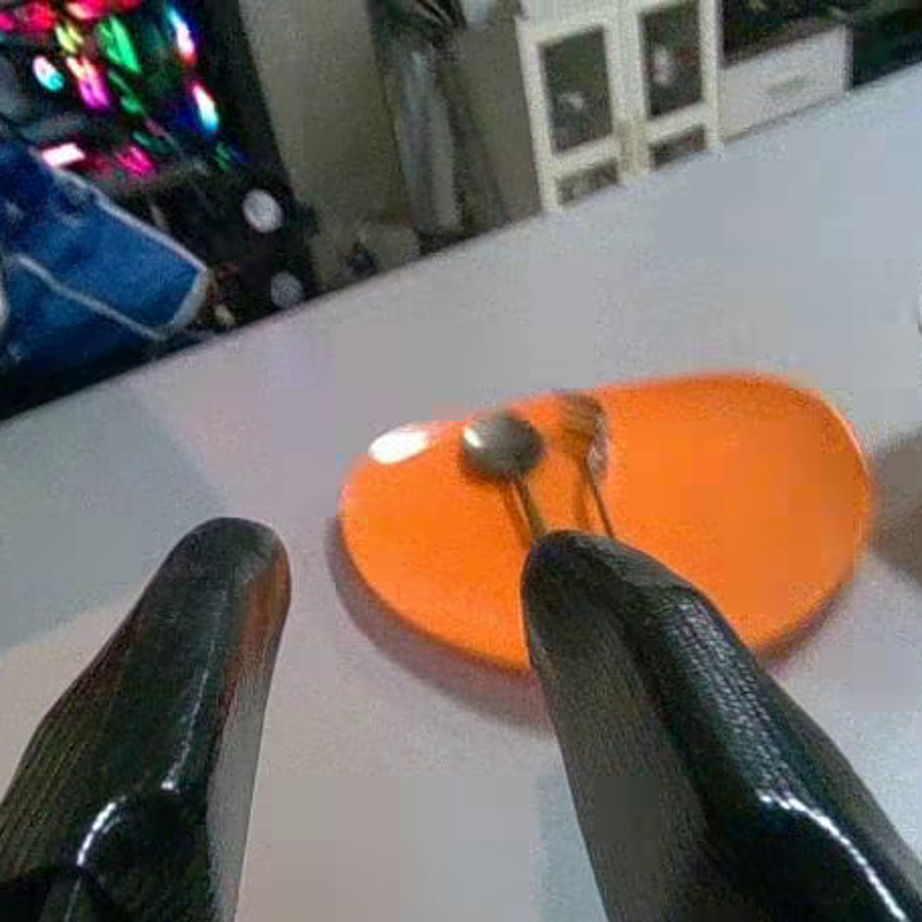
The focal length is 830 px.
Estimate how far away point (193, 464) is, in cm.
54.5
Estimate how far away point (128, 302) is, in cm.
86.1
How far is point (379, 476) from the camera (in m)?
0.424
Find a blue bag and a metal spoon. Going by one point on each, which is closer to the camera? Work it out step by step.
Blue bag: pixel (55, 282), depth ≈ 82.8 cm
Metal spoon: pixel (504, 445), depth ≈ 41.9 cm
Depths: 41.9 < 82.8
Answer: metal spoon
